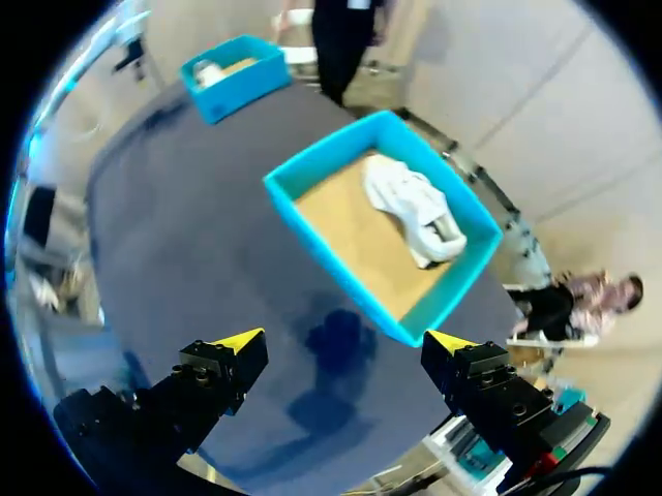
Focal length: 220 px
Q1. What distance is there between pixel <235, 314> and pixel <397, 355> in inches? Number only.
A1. 14.3

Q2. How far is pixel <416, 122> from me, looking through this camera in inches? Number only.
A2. 63.1

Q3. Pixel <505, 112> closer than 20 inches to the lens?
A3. No

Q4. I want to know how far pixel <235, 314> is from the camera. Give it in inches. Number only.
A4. 16.1

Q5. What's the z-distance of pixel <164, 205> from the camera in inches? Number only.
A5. 17.0

